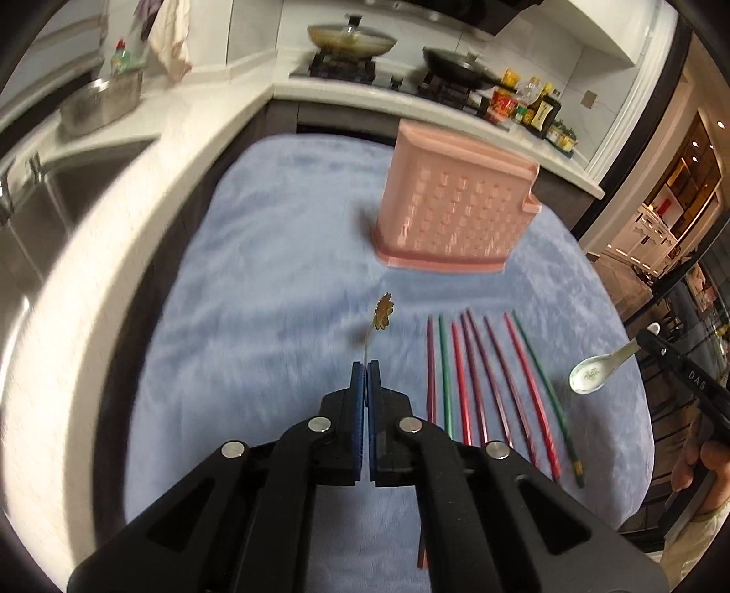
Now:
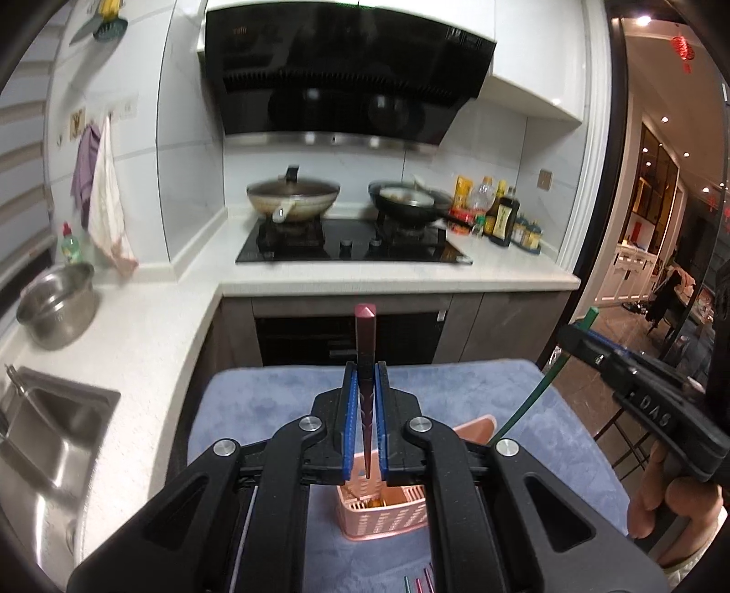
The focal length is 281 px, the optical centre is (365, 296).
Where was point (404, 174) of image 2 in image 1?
[458, 48]
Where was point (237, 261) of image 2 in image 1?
[291, 75]
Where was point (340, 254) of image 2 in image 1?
[389, 86]
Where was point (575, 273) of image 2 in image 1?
[601, 185]
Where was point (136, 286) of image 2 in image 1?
[184, 88]
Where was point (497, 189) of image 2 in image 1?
[543, 89]
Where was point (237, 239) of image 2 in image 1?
[287, 68]
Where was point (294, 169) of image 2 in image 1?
[357, 18]
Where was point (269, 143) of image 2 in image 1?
[331, 0]
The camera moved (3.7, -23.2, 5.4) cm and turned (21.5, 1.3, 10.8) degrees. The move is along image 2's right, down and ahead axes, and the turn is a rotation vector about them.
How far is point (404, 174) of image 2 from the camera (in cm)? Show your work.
Same point in image 1: (458, 48)
Lens distortion: too large to triangulate
Depth by eye ≈ 118.6 cm
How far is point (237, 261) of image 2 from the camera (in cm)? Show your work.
Same point in image 1: (291, 75)
Lens distortion: too large to triangulate
Depth by eye ≈ 76.1 cm
